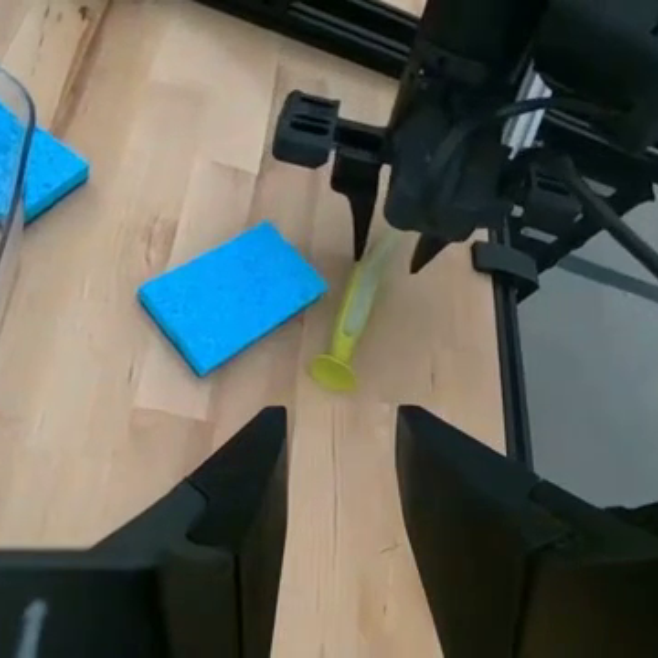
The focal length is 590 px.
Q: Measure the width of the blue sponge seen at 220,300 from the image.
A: Approximately 6.2 centimeters.
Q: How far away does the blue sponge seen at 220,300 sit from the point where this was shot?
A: Looks like 35.0 centimeters.
